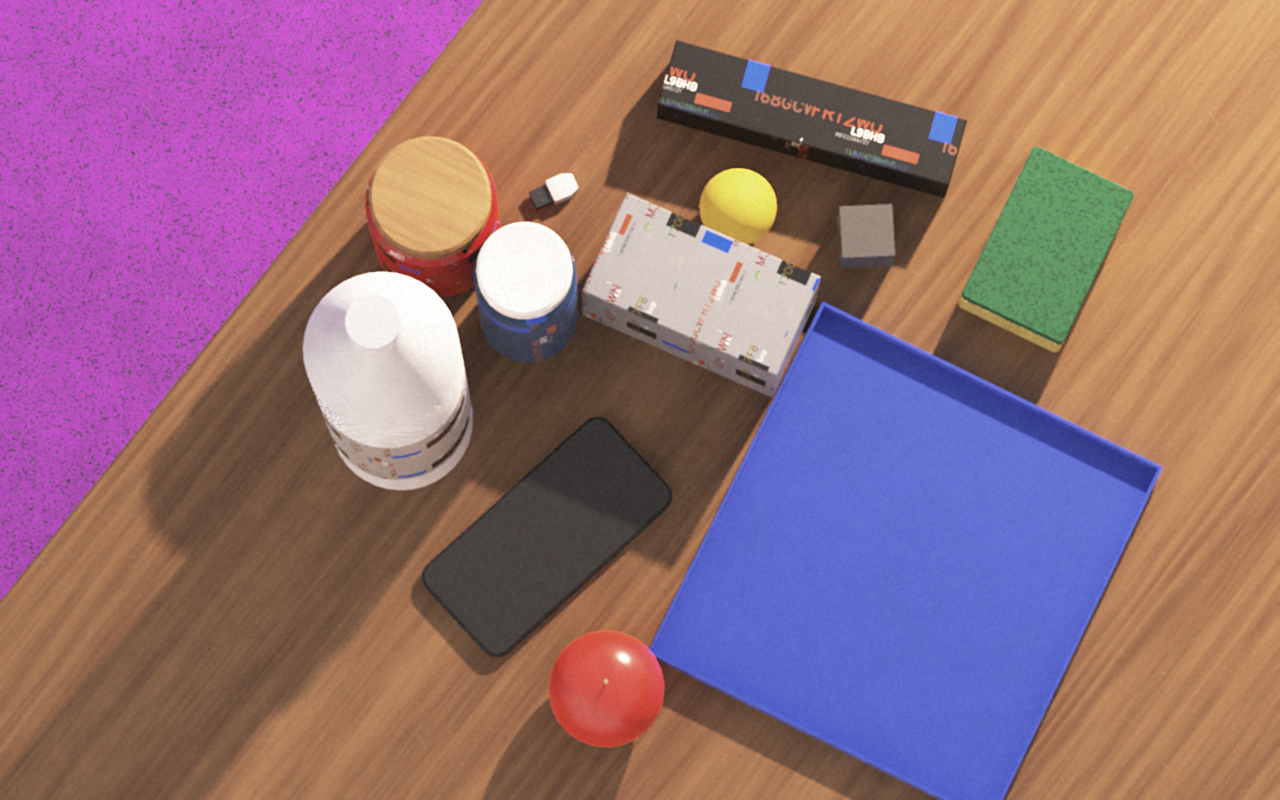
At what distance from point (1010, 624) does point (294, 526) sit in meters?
0.444

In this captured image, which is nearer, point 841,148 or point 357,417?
point 357,417

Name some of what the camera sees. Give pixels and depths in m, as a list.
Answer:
- block [865, 236]: 2.614 m
- jar [526, 292]: 2.494 m

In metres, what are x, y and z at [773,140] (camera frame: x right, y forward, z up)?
(0.083, 2.630, 0.161)

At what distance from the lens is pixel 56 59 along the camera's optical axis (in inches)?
132.13

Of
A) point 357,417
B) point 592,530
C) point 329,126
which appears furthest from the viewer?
point 329,126

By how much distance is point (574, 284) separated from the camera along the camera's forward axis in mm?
2515

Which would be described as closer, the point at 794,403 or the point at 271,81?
the point at 794,403

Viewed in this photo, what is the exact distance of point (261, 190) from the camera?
3.338m

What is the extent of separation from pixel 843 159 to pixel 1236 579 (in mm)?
354

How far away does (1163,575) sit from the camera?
8.562 feet

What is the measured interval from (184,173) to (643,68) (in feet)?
2.511

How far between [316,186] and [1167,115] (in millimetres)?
895

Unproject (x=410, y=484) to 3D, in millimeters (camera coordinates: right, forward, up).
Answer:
(-141, 2599, -52)

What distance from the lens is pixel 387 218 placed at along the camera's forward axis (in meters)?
2.529

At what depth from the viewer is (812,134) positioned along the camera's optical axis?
262.0cm

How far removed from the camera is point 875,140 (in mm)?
2619

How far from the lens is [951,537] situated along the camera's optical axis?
261.0cm
